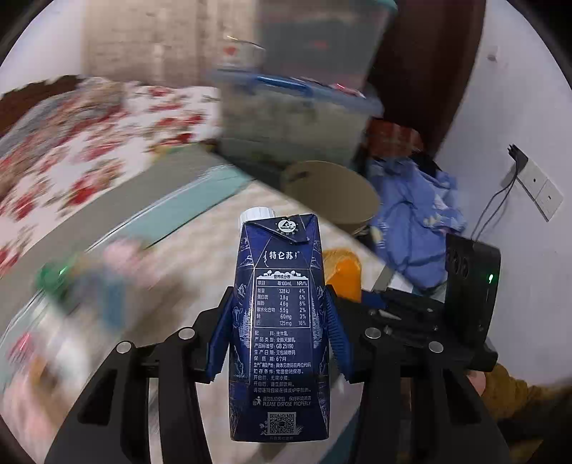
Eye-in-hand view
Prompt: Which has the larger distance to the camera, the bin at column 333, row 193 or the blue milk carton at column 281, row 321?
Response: the bin

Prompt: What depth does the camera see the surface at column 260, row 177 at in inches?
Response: 26.2 inches

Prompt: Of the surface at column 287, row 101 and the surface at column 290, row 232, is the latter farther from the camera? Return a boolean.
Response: false

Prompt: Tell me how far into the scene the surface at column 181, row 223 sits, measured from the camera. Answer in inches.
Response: 12.5 inches

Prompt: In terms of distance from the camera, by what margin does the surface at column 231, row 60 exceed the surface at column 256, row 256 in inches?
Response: 11.3 inches

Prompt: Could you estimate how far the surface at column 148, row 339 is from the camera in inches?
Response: 7.6 inches

